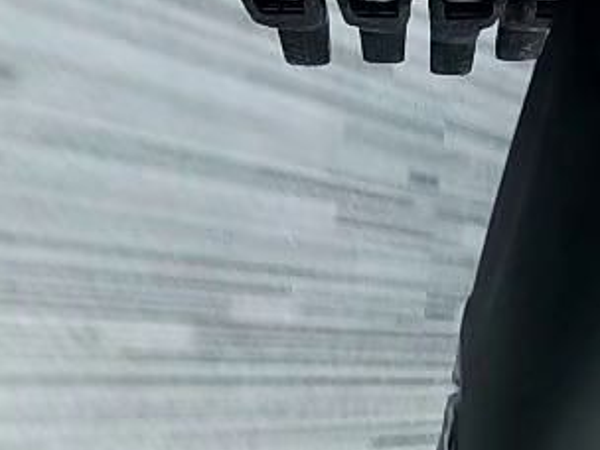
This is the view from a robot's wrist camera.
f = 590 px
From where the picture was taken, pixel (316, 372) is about 684 millimetres away.
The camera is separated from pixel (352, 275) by 702 millimetres.
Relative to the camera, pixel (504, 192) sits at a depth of 59 millimetres.
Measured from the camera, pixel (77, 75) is 575 millimetres away.
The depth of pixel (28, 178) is 560 millimetres.
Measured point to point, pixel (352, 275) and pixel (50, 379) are 306 millimetres apart.
